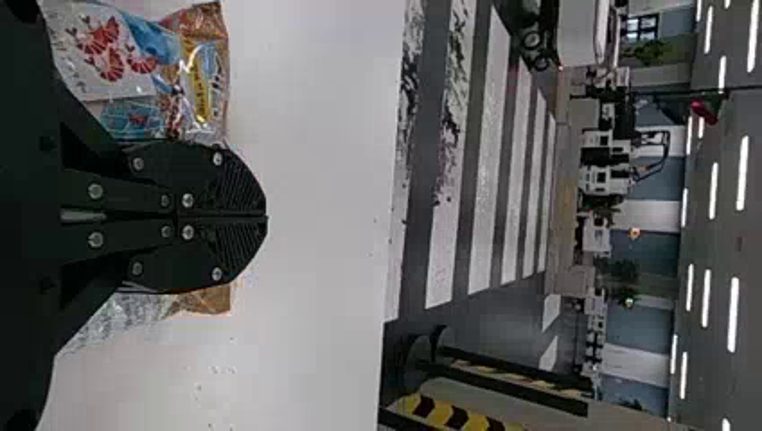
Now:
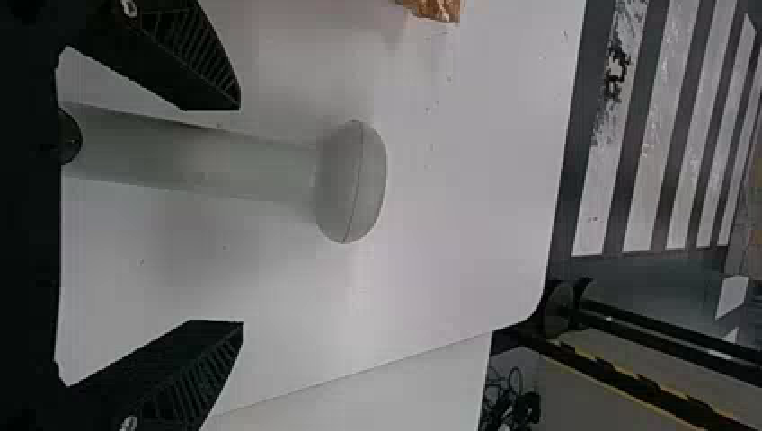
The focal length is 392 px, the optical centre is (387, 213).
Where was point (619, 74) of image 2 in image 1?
[452, 141]
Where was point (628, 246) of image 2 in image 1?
[471, 288]
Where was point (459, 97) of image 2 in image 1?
[250, 345]
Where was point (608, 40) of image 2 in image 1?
[440, 114]
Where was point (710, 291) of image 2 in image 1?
[537, 313]
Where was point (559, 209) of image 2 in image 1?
[410, 268]
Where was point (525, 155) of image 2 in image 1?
[341, 355]
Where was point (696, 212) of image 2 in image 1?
[521, 248]
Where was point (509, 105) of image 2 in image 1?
[317, 317]
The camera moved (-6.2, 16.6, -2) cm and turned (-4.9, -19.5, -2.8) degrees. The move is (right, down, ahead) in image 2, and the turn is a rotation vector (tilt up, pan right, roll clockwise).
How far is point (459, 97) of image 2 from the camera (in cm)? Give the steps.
In image 1: (250, 345)
Lens distortion: small
Corrected for the turn = (250, 345) rotated by (4.9, 19.5, 2.8) degrees = (385, 299)
Parallax in y = 299 - 97 = 202 px
Pixels from centre = 299 - 213 = 86 px
Depth = (focal length · move down - pixels from centre · move ahead) / parallax = (392 · 16.6 - 86 · (-2)) / 202 = (6507.2 - (-172)) / 202 = 6679.2 / 202 = 33.1 cm
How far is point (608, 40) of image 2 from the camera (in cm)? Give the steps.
In image 1: (440, 114)
Lens distortion: small
Corrected for the turn = (440, 114) rotated by (4.9, 19.5, 2.8) degrees = (599, 70)
Parallax in y = 70 - 40 = 30 px
Pixels from centre = 70 - 213 = -143 px
Depth = (focal length · move down - pixels from centre · move ahead) / parallax = (392 · 16.6 - (-143) · (-2)) / 30 = (6507.2 - 286) / 30 = 6221.2 / 30 = 207.4 cm
